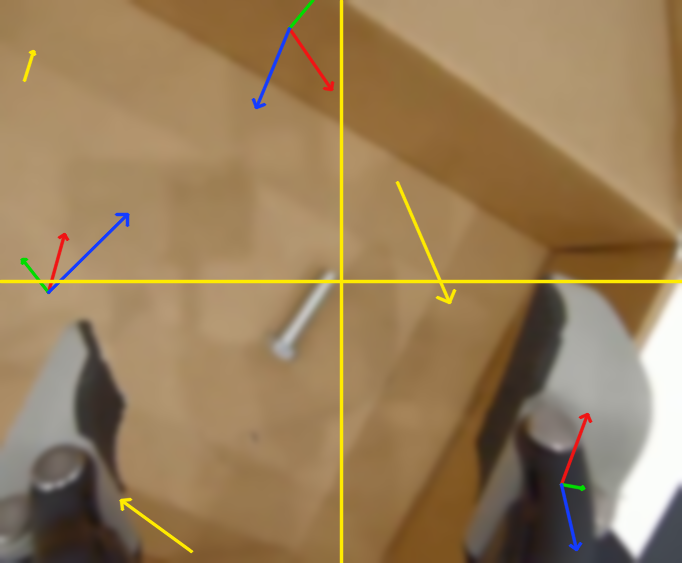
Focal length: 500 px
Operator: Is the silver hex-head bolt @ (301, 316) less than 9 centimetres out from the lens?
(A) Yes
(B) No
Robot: B
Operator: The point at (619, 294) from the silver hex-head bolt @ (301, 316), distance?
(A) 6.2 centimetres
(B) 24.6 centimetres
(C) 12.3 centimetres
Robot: C
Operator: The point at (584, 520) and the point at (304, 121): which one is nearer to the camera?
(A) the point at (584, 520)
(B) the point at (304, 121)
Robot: A
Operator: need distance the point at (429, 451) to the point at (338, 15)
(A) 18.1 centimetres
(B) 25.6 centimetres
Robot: A
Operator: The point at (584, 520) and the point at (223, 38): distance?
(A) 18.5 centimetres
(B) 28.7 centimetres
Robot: A
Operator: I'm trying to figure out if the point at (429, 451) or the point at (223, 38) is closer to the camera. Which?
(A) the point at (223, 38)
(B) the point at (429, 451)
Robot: A
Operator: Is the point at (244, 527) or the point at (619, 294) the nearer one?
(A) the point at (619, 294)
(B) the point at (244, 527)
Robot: A
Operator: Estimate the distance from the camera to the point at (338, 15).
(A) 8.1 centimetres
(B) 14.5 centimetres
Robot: B
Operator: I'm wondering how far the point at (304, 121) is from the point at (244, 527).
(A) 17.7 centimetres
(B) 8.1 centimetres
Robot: A
